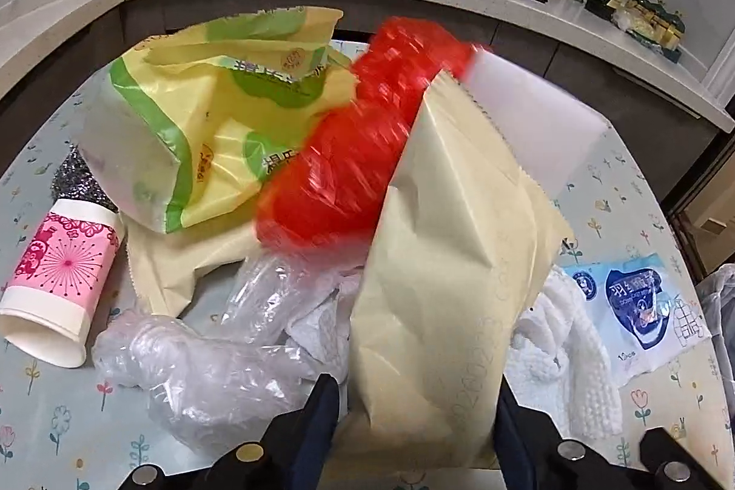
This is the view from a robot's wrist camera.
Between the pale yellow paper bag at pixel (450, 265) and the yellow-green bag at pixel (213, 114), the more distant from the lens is the yellow-green bag.
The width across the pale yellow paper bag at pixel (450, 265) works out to 0.048 metres.
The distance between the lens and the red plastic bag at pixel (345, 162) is 0.124 metres.
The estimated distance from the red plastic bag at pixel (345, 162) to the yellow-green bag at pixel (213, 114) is 0.069 metres.
